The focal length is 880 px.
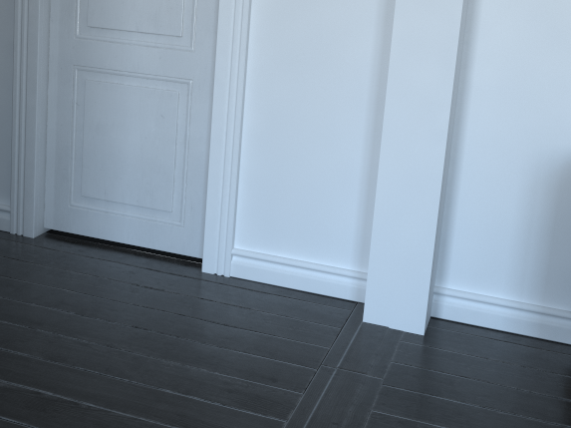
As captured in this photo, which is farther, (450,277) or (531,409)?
(450,277)

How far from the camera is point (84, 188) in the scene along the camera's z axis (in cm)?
379

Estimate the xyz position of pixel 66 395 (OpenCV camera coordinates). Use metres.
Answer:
(-0.64, 0.53, 2.61)

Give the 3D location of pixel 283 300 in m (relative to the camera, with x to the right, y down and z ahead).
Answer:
(-0.01, 0.33, 3.43)

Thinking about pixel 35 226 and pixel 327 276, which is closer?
pixel 327 276

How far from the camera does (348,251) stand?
3.45 meters

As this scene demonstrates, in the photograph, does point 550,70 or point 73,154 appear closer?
point 550,70

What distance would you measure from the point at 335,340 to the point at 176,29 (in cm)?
137

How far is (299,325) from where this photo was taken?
10.6 feet

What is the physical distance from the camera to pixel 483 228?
10.7ft

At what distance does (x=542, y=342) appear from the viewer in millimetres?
3277

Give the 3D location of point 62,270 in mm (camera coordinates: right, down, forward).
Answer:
(-892, 226, 3510)

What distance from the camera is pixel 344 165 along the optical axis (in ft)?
11.0

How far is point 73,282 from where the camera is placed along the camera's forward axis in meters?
3.40

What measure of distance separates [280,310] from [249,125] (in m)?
0.72

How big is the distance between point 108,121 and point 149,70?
0.30 meters

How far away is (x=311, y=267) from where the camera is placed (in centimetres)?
349

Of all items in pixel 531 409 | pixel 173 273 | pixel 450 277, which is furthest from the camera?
pixel 173 273

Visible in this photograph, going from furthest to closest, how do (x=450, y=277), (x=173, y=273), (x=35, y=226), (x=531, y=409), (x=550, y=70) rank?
(x=35, y=226), (x=173, y=273), (x=450, y=277), (x=550, y=70), (x=531, y=409)

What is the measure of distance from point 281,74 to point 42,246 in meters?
1.29

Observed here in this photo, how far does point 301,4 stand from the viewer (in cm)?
325

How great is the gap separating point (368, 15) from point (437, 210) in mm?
749

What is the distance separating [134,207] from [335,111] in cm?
101
